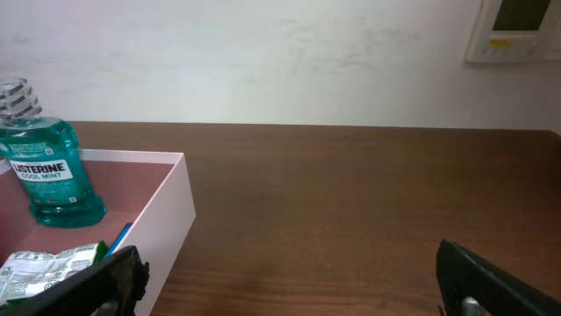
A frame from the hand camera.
Input: How far is the teal bottle near (38, 139) in front of your fingers, counting only the direction they point?
Output: Approx. 187mm.
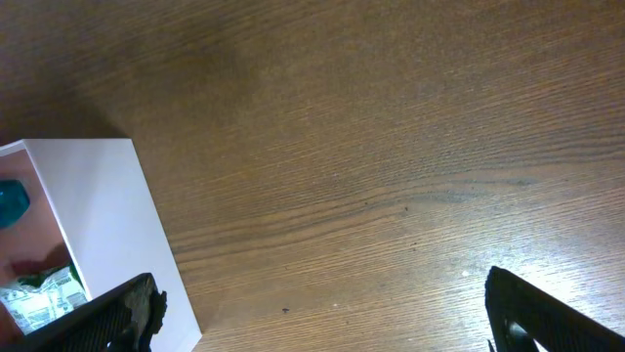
Input: How far is the teal bottle near (20, 199) in front of your fingers, counting only the direction they point?
Output: Approx. 174mm.
